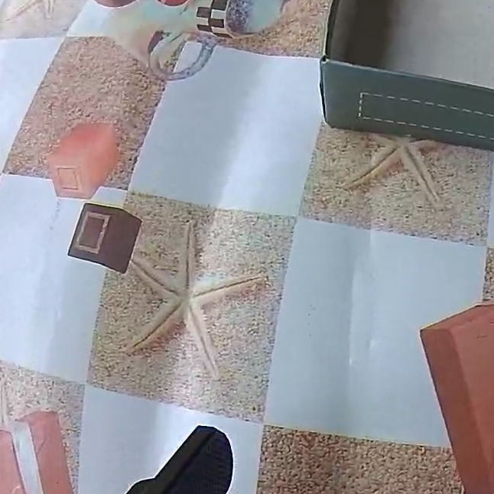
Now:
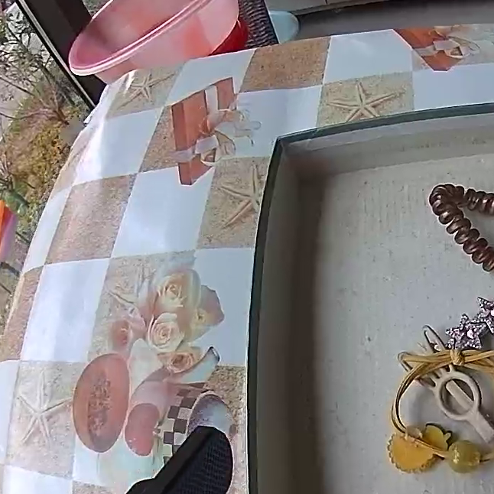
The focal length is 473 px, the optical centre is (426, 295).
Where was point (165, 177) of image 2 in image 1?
out of view
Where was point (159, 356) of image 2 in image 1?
out of view
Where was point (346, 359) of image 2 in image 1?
out of view
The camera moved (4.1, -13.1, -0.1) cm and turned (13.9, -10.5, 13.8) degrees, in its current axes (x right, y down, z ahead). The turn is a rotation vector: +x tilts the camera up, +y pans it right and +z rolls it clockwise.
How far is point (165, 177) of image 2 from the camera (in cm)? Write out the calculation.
Match in image 1: out of view, so can't triangulate
Depth by eye ≈ 26.2 cm
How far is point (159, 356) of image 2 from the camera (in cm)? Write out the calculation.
Match in image 1: out of view, so can't triangulate
Depth by eye ≈ 21.0 cm
